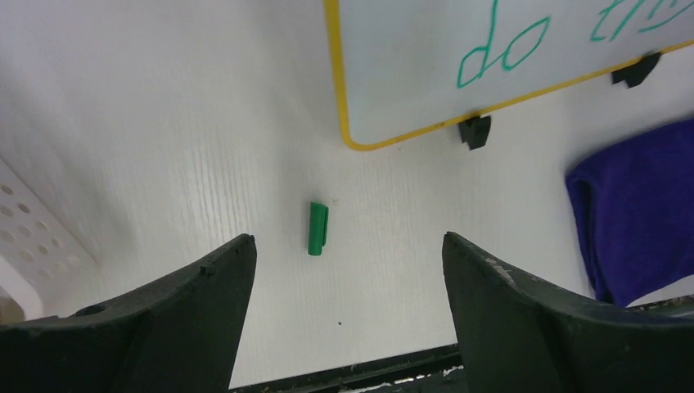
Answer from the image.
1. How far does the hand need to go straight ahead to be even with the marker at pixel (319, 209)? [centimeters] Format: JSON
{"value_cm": 8.5}
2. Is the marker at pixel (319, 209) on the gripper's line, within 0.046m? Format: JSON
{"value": false}
